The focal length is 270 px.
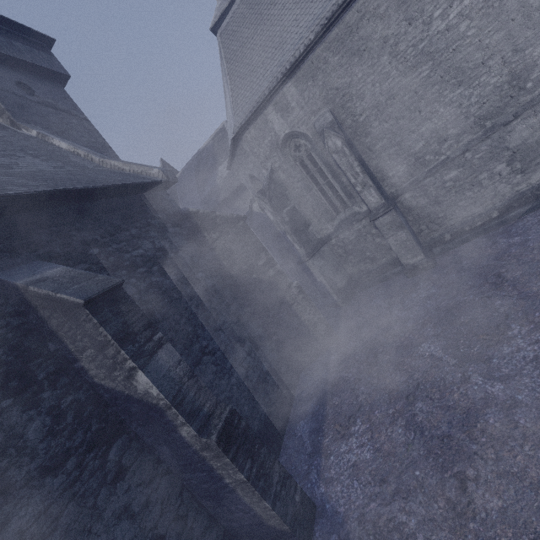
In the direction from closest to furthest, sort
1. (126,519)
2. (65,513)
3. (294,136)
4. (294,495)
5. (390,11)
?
(65,513) < (126,519) < (294,495) < (390,11) < (294,136)

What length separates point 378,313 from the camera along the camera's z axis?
8.30m

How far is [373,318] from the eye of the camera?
27.1ft

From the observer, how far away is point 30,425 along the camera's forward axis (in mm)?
3312

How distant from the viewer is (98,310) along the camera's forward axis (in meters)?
3.58

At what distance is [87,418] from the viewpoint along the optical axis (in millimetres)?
3768

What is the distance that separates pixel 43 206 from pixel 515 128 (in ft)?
36.6

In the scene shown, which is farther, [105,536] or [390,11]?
[390,11]

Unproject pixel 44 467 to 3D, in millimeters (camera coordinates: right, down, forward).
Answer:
(-2687, 2346, 3215)

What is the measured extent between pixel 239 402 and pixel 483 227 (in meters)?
8.67

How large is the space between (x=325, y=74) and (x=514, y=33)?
15.2 feet

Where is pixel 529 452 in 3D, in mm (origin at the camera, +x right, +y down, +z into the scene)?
(3140, 2211, 3268)

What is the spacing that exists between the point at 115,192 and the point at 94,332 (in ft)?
12.4

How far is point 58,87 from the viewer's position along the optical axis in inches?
411

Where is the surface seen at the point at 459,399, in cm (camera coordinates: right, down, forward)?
(307, 210, 438)

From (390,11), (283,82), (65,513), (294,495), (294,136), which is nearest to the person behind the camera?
(65,513)

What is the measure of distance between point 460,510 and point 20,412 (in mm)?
5461

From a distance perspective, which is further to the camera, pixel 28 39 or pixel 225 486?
pixel 28 39

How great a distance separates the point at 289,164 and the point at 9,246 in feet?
28.1

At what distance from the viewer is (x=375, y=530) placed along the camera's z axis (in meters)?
3.64

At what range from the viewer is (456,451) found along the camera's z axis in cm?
378

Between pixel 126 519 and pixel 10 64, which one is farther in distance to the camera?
pixel 10 64

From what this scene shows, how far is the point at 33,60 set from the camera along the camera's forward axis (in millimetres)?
9602
